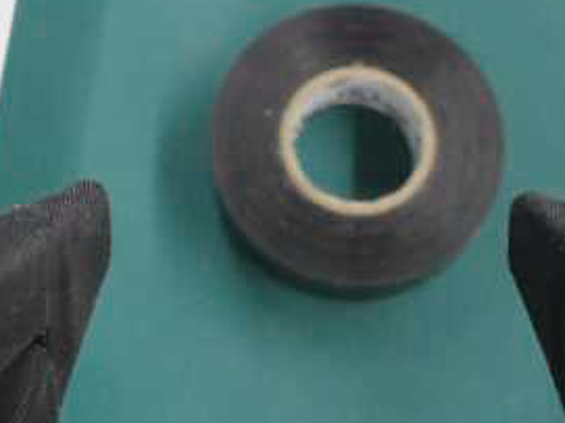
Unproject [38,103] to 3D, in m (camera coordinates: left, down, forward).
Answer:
(0.060, -0.027, 0.328)

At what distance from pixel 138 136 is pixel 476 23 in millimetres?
92

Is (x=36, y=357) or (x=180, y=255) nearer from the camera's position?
(x=36, y=357)

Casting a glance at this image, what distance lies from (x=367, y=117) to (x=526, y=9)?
0.171 ft

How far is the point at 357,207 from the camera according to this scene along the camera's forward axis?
30.8 centimetres

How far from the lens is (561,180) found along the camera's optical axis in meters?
0.330

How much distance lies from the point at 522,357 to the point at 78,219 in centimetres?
18.5

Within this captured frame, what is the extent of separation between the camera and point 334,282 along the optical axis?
0.303 metres

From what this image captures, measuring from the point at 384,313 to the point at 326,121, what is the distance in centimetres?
5.0

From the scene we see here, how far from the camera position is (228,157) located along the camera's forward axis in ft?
1.014

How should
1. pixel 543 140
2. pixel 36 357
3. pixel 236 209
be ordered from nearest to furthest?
pixel 36 357, pixel 236 209, pixel 543 140

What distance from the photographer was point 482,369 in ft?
1.038

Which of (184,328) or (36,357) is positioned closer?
(36,357)

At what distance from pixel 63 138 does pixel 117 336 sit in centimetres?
5.1

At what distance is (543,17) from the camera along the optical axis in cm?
34.2

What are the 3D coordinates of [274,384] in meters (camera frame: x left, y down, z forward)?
(0.002, 0.040, 0.312)

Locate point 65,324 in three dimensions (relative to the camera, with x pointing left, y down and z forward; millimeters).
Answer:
(25, 13, 154)

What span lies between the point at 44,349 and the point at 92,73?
0.191 m

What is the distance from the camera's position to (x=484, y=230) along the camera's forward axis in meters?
0.326

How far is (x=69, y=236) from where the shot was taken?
5.94 inches

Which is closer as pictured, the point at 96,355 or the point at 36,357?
the point at 36,357

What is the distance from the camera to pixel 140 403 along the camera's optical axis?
0.309 m

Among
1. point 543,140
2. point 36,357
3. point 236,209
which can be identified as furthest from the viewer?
point 543,140
